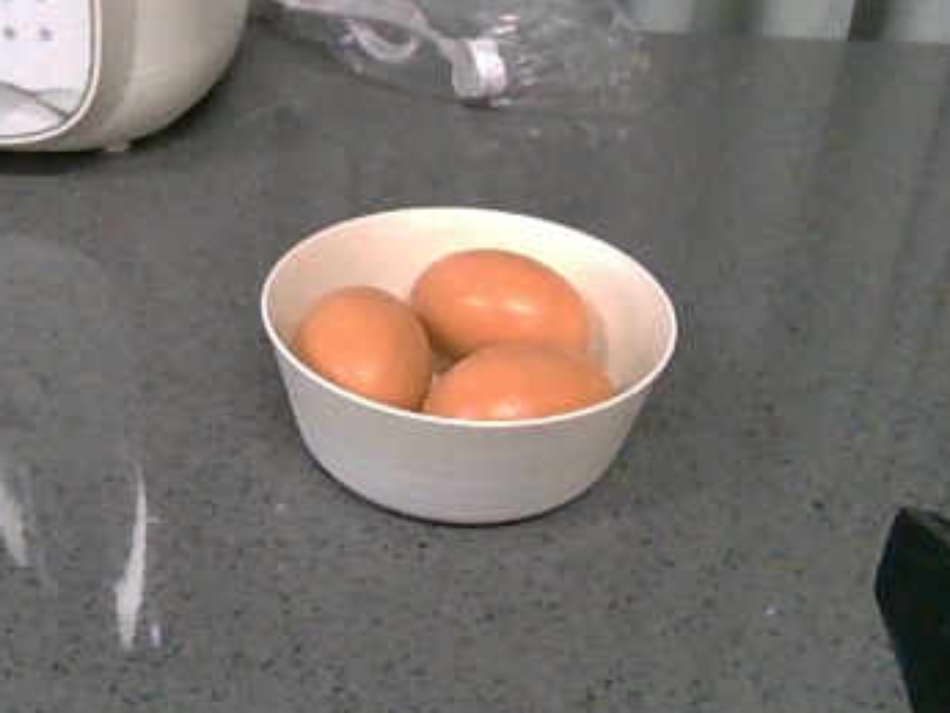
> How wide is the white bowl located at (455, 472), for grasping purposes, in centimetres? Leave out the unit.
10.5
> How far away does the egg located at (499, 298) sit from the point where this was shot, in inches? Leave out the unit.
13.1
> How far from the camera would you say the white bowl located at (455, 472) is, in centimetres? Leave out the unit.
28.2
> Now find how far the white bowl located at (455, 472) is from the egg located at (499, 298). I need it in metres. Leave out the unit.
0.070
